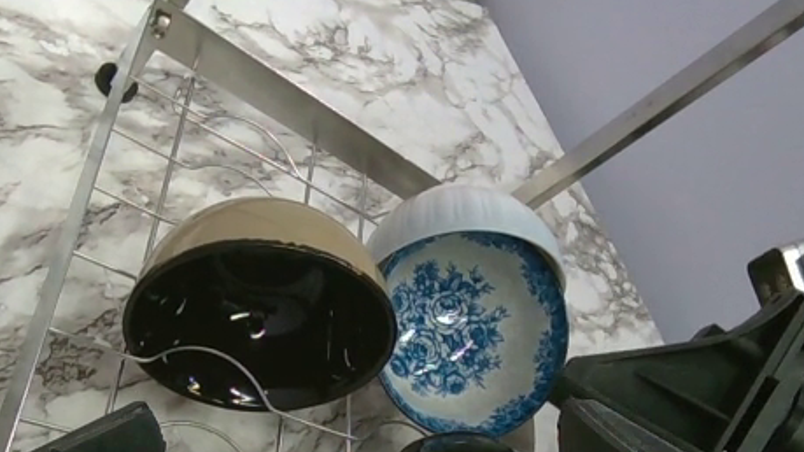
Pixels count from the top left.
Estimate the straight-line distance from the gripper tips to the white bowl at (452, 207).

21.8 cm.

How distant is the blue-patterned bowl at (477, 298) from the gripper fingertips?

23.3 cm.

